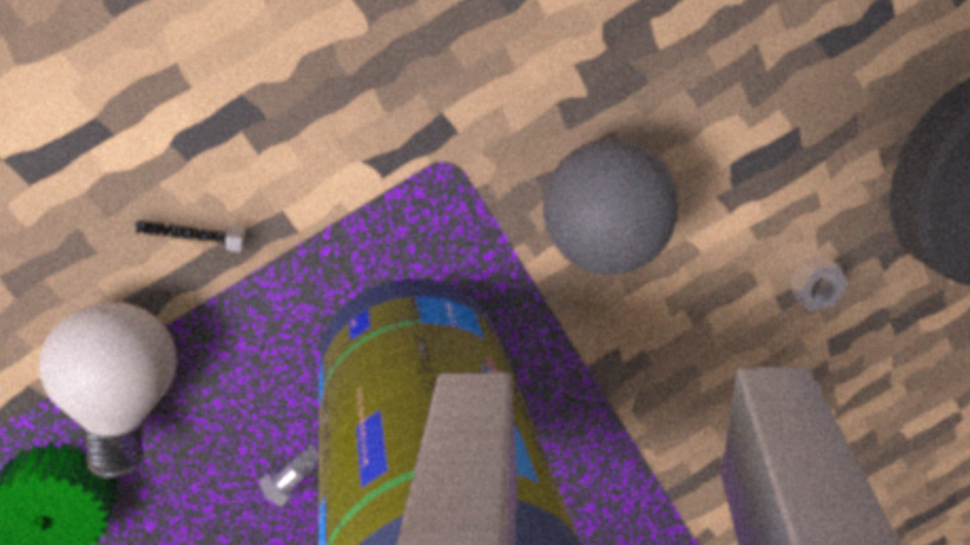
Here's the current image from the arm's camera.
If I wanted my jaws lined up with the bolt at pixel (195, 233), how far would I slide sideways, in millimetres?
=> It comes to 123 millimetres left.
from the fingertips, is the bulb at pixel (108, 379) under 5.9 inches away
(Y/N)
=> N
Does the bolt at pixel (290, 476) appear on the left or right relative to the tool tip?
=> Left for the bolt at pixel (290, 476).
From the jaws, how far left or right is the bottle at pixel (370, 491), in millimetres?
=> Just about 53 millimetres left.
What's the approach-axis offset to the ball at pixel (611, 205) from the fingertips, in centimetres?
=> 13.9 centimetres from the fingertips.
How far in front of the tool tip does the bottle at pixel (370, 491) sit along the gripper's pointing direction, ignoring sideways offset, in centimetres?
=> Close to 5.2 centimetres.
